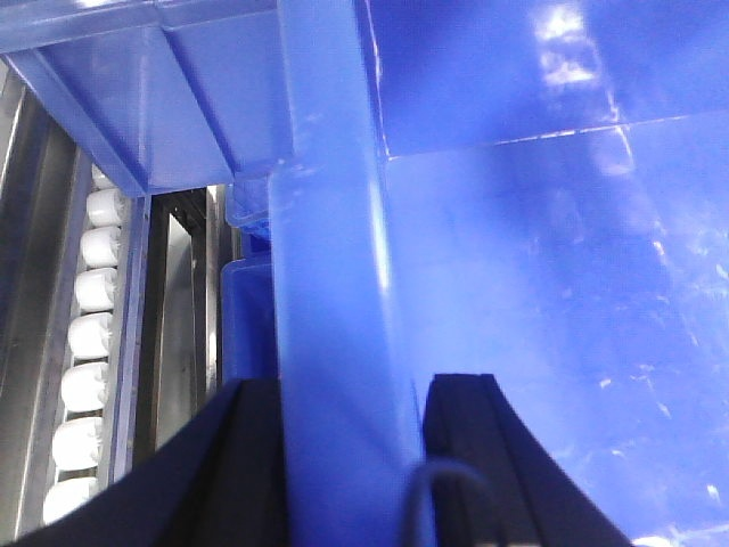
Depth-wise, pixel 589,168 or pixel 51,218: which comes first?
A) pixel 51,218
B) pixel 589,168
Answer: B) pixel 589,168
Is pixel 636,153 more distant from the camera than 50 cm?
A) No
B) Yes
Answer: A) No
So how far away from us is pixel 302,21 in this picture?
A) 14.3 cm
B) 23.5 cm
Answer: A) 14.3 cm
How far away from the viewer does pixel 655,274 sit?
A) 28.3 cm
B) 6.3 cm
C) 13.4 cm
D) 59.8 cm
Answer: A) 28.3 cm
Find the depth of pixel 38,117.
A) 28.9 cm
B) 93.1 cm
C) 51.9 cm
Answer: C) 51.9 cm
